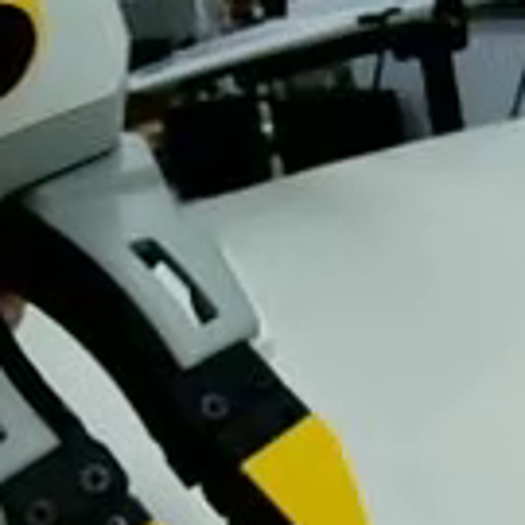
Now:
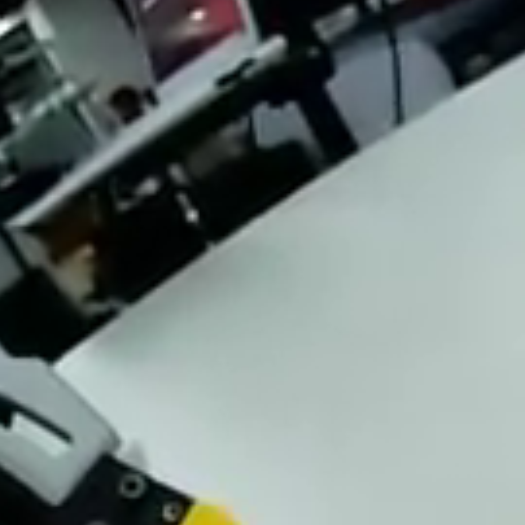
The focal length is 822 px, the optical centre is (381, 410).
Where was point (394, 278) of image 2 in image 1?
[486, 261]
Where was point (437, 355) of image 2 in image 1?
[516, 348]
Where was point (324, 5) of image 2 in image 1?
out of view
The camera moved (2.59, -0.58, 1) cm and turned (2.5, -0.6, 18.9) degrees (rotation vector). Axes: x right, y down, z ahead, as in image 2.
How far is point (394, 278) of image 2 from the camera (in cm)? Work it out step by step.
Match in image 1: (486, 261)
Lens distortion: small
Corrected for the turn = (486, 261) rotated by (-2.5, 0.6, -18.9) degrees = (446, 270)
Shift in x = 446 - 394 = 52 px
Pixels from centre = 446 - 381 = 65 px
Depth = (focal length · move right - pixels from centre · move ahead) / shift = (822 · 2.59 - 65 · 1) / 52 = (2128.98 - 65) / 52 = 2063.98 / 52 = 39.7 cm
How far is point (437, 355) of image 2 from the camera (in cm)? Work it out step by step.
Match in image 1: (516, 348)
Lens distortion: small
Corrected for the turn = (516, 348) rotated by (-2.5, 0.6, -18.9) degrees = (503, 342)
Shift in x = 503 - 437 = 66 px
Pixels from centre = 503 - 381 = 122 px
Depth = (focal length · move right - pixels from centre · move ahead) / shift = (822 · 2.59 - 122 · 1) / 66 = (2128.98 - 122) / 66 = 2006.98 / 66 = 30.4 cm
